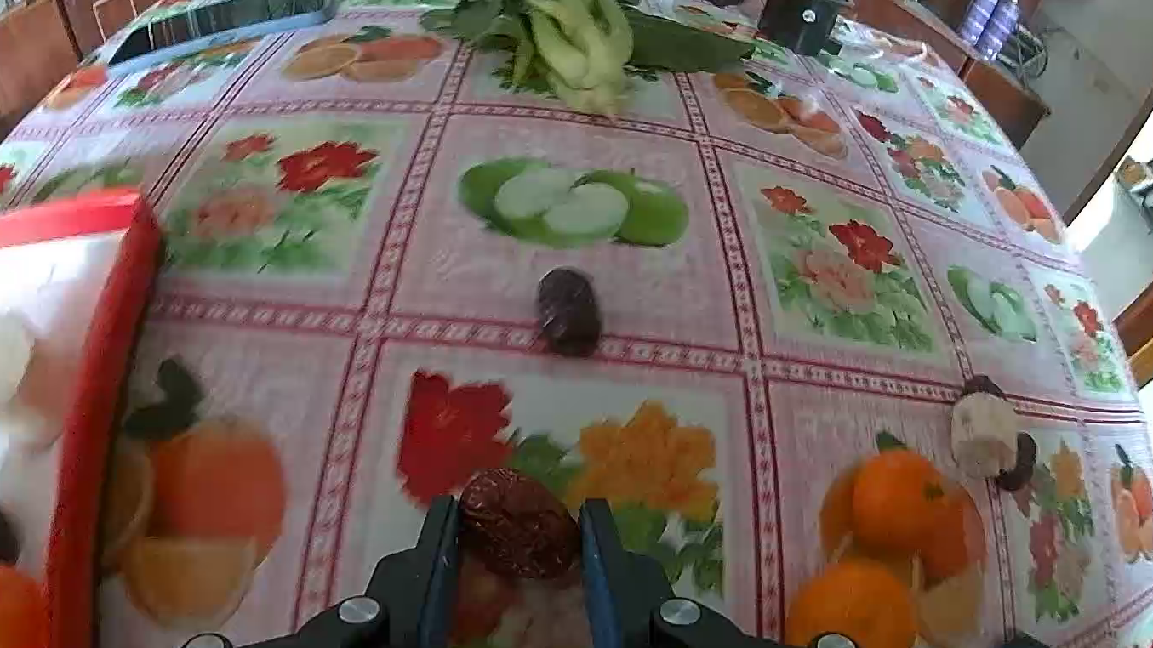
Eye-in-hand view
Tell me which of the dark date at (x=569, y=312) and the wrinkled red date at (x=522, y=525) is more distant from the lens. Answer: dark date
Tell me which of the red-rimmed white tray at (x=101, y=397) and the black box at (x=803, y=10) is more distant from the lens. Answer: black box
Wider than 2 inches? I mean the dark date at (x=569, y=312). Write 1 for yes and 0 for no. Answer: 0
How far would I have to move to get from the wrinkled red date at (x=522, y=525) to the black box at (x=803, y=10) in a straight line in inches? No need to be exact. Answer: 16
is the wrinkled red date at (x=522, y=525) thinner than 3 inches across
Write 1 for yes and 0 for no. Answer: 1
